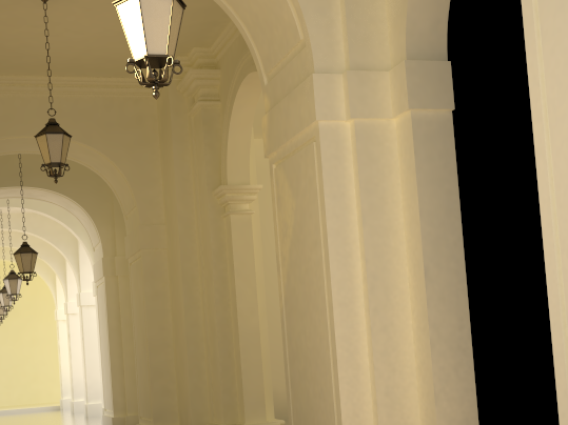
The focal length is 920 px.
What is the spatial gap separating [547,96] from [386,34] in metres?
3.57

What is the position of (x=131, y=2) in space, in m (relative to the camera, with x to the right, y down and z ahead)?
(-1.01, -1.37, 6.20)

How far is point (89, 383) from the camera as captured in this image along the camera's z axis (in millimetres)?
28642

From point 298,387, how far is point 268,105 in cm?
291

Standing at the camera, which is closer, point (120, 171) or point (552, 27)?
point (552, 27)

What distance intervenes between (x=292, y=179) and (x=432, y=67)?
1.68 metres

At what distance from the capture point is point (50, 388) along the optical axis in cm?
4075

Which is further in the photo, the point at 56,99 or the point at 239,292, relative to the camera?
the point at 56,99

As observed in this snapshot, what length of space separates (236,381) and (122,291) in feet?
21.5

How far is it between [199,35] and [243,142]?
5.90 ft

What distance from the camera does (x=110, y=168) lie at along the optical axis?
1681 cm

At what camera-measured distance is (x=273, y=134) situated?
9.41m

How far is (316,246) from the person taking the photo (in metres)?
8.45

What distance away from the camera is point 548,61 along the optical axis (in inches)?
206

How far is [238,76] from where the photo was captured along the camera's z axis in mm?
14066

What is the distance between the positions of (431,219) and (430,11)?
183 cm

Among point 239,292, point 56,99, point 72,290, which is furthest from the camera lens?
point 72,290

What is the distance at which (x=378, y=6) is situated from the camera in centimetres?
865

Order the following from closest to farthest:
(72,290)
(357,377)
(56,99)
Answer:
(357,377) → (56,99) → (72,290)

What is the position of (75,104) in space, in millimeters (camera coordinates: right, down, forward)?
(-3663, -1880, 16317)

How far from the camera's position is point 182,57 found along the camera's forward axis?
51.2ft

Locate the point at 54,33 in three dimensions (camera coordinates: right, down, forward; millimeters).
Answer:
(-3456, -2681, 14078)

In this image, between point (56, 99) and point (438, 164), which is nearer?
point (438, 164)
